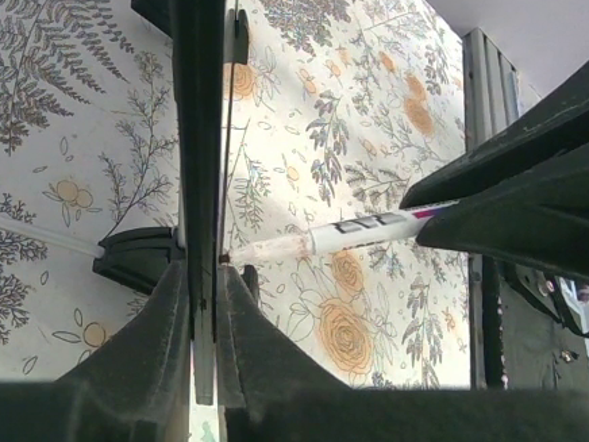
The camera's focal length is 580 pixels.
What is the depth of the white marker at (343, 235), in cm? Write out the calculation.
True size ~ 7.1 cm
Opposite edges: (229, 258), (430, 218)
Apparent size = sqrt((430 - 229)**2 + (258 - 218)**2) = 205 px
Depth = focal length * true size / apparent size = 580 * 7.1 / 205 = 20.1 cm
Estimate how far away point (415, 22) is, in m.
0.60
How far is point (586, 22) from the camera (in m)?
0.69
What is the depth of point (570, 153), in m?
0.18
